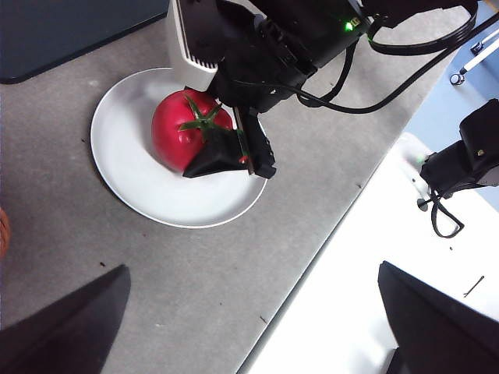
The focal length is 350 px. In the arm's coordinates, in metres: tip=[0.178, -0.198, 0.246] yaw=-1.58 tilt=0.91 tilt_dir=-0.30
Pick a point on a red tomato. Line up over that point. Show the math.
Red tomato: at (177, 146)
Spot straight below the gripper: (168, 339)
Offset right in the picture: about -0.018 m, ignoring height (the point only appears right of the landing spot because of the viewpoint)
Offset up in the picture: about 0.161 m
Picture right, in the arm's axes = (cos(yaw), sin(yaw)) = (cos(-1.58), sin(-1.58)) = (-0.009, -1.000)
Picture up, in the arm's axes = (-sin(yaw), cos(yaw)) = (1.000, -0.009)
Move = offset right * picture right + offset up * picture up = -0.018 * (-0.009, -1.000) + 0.161 * (1.000, -0.009) = (0.161, 0.017) m
Target = tip + move = (0.178, -0.198) + (0.161, 0.017) = (0.339, -0.181) m
Distance to move = sqrt(0.161^2 + 0.017^2) = 0.162 m
Lined up before the move (within 0.02 m)? 0.162 >= 0.02, so no
